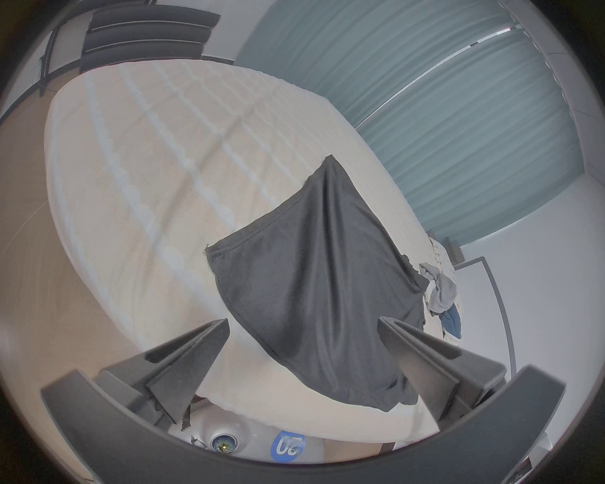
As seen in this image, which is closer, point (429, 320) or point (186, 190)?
point (186, 190)

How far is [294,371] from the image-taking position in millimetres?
146

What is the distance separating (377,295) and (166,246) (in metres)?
0.34

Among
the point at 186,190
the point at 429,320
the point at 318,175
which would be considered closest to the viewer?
the point at 186,190

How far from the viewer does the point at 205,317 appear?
0.403ft

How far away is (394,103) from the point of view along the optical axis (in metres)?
0.99

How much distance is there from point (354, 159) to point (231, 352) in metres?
0.69

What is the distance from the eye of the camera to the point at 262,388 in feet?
0.41

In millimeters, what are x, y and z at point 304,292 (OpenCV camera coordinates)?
(3, 62, 194)

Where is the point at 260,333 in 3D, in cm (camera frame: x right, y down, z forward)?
(-4.0, 8.9, 14.2)

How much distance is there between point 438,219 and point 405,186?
0.52m

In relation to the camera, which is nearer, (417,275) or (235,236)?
(235,236)

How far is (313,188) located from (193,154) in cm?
20.3

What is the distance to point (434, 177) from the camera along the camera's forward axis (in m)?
1.19

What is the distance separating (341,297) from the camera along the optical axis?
226 mm

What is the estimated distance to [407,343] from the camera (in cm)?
5.8

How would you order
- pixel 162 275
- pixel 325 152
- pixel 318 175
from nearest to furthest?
pixel 162 275, pixel 318 175, pixel 325 152

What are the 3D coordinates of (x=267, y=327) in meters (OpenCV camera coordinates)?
(-0.034, 0.086, 0.149)

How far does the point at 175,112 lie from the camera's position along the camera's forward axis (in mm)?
169

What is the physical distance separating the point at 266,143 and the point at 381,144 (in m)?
1.44

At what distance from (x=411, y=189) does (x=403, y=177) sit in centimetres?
14.0

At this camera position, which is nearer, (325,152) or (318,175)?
(318,175)

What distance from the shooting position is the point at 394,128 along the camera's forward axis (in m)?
1.12
